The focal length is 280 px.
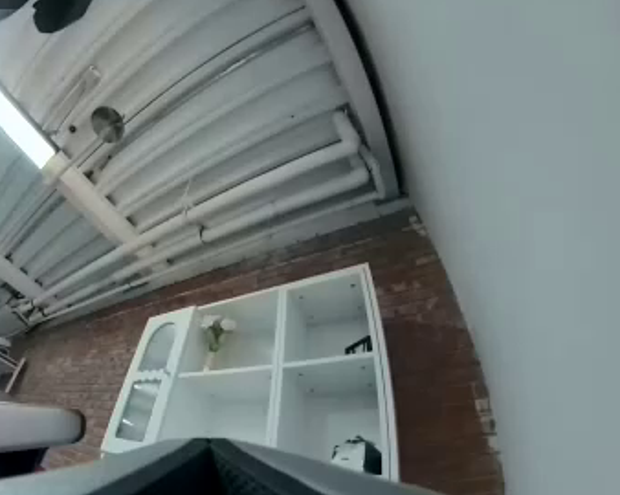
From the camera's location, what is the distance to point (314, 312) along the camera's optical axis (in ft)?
3.548

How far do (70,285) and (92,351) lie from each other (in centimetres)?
68.7

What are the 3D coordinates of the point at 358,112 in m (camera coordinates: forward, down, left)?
(1.437, -0.679, -0.269)

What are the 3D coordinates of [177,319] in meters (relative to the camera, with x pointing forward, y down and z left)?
(1.076, 0.311, 0.567)

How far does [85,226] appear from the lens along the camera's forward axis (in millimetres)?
1972

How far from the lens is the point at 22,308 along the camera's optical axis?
213.4 cm

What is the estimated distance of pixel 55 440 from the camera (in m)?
0.081

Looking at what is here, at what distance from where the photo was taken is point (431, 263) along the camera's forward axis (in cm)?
128.9

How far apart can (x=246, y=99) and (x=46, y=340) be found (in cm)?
344.6

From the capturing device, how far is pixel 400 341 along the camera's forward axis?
1055 mm

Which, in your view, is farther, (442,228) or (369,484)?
(442,228)

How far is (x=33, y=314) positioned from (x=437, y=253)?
13.307 ft

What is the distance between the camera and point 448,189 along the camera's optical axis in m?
0.972

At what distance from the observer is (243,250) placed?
5.828ft

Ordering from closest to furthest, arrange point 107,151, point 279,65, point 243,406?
point 243,406 → point 279,65 → point 107,151

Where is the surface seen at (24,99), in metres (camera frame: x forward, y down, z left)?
(1.201, -1.188, 1.846)

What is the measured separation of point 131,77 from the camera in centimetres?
133.4

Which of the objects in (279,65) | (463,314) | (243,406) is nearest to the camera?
(243,406)

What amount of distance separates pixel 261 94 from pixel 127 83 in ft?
2.666

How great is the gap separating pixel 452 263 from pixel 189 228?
148.7 cm

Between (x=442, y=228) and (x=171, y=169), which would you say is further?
(x=171, y=169)

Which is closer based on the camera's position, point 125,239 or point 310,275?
point 310,275

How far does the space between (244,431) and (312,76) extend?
5.758 ft
